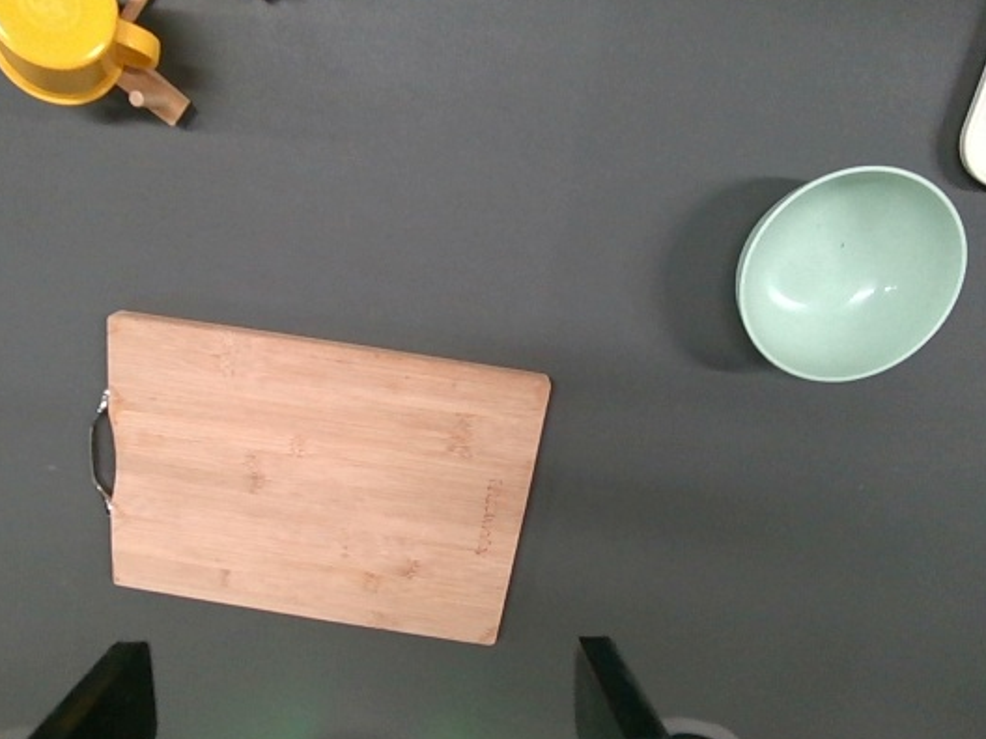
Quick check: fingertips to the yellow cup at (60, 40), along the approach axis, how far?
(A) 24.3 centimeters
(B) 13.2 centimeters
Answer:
(A)
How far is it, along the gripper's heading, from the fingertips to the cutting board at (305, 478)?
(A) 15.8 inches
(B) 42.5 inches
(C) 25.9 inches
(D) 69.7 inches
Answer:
(A)
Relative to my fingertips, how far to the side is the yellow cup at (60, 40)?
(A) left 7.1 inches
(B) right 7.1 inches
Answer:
(A)
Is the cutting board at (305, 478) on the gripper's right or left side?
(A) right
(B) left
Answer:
(B)
